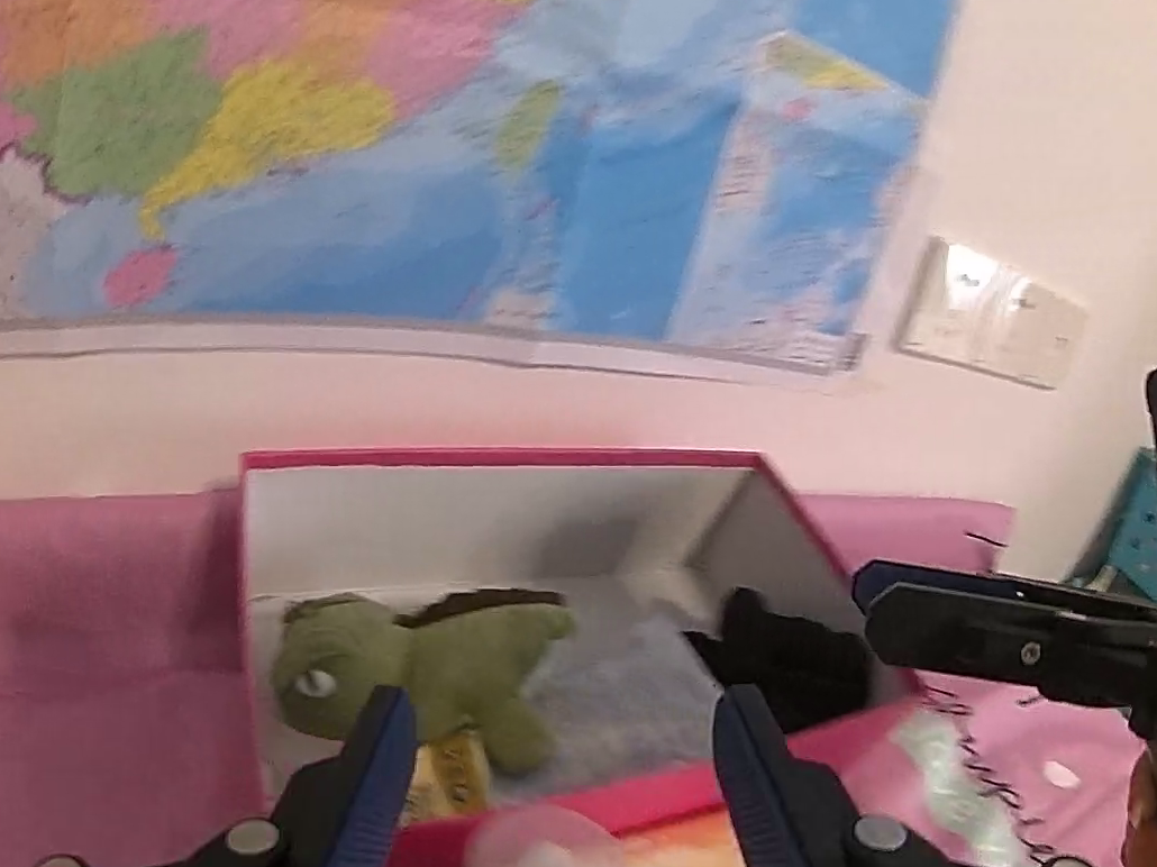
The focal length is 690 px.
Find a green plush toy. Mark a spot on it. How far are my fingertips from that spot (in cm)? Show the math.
Where the fingertips would meet: at (561, 710), depth: about 13.1 cm
Green plush toy: at (462, 657), depth: about 27.2 cm
Ahead = object depth - fingertip depth = 27.2 - 13.1 = 14.1 cm
Right of the fingertips: about -4.0 cm
Down from the fingertips: about 1.6 cm
Straight-line distance = sqrt(ahead^2 + right^2 + down^2) = sqrt(14.1^2 + (-4.0)^2 + 1.6^2) = 14.7 cm
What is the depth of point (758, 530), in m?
0.389
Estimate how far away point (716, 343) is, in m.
0.380
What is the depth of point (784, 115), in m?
0.299
